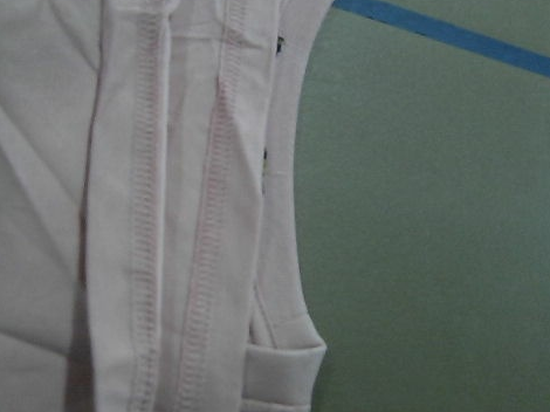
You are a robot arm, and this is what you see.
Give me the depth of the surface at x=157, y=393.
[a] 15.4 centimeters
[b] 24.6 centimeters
[a] 15.4 centimeters

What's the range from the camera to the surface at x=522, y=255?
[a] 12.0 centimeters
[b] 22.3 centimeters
[b] 22.3 centimeters

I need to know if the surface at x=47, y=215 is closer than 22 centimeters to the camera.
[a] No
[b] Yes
[b] Yes

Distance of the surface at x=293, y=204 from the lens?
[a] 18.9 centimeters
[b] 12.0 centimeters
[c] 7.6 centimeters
[a] 18.9 centimeters

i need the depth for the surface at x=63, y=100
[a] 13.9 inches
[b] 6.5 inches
[b] 6.5 inches

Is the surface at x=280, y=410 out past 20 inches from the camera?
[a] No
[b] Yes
[a] No

